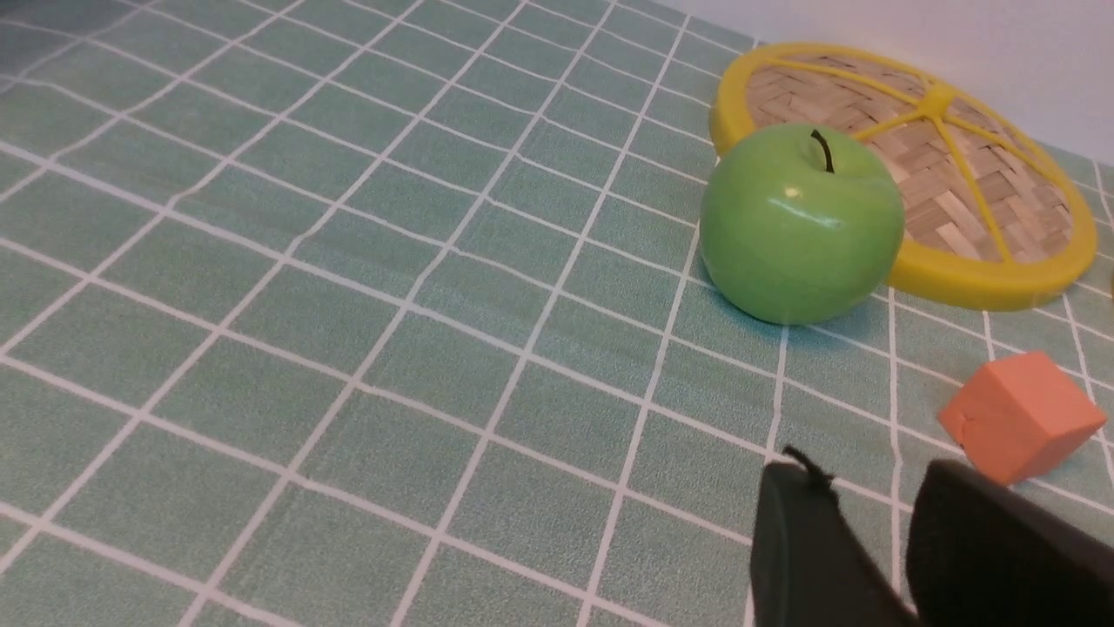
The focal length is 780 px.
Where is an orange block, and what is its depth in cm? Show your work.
Location: (1019, 414)
Edges: (974, 375), (1061, 463)
Size in pixels = √((1061 - 974)² + (463 - 375)²) = 124 px
Physical size ≈ 4.6 cm
Depth = focal length × physical size / size in pixels = 780 × 4.6 / 124 = 28.9 cm
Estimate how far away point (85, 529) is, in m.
0.20
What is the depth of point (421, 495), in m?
0.23
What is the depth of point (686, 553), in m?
0.25
